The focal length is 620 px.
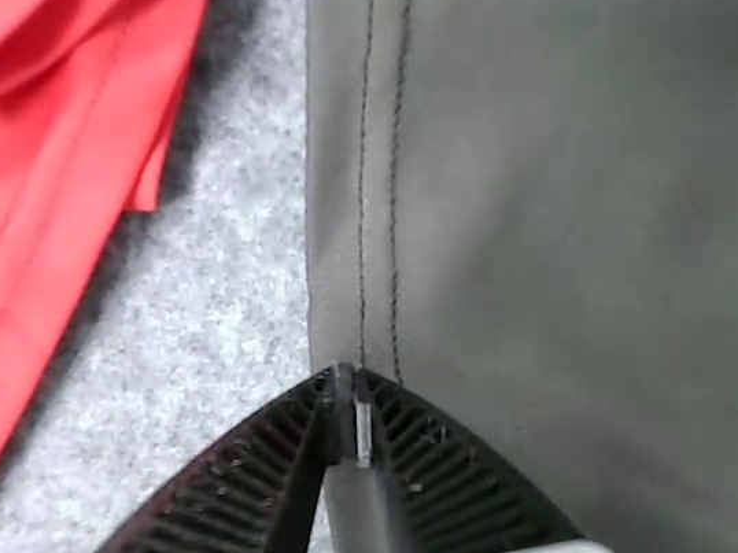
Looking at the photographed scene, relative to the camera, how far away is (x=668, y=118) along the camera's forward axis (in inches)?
4.84

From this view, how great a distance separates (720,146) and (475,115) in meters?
0.049

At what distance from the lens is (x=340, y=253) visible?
12.5 cm

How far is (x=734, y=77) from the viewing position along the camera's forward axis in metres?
0.121

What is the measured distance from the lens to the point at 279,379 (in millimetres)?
134

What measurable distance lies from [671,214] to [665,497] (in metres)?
0.060

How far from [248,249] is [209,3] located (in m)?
0.048

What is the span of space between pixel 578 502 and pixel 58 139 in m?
0.126

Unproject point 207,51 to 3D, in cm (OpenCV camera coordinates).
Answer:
(-3.2, -4.4, 12.4)

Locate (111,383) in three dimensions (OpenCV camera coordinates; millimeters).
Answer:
(-55, 23, 134)

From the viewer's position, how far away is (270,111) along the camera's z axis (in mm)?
126

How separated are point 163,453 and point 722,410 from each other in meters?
0.119

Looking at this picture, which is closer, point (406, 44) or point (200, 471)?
point (200, 471)

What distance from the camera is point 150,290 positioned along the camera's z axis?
0.131m

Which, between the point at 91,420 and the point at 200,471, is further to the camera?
the point at 91,420

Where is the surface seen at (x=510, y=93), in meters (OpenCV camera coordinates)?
(0.028, -0.036, 0.122)

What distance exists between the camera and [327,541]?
0.136 m

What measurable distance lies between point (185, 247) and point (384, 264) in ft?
0.136

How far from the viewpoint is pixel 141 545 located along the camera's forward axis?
8.2cm

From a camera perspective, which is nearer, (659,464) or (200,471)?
(200,471)

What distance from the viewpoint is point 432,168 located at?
0.124 metres
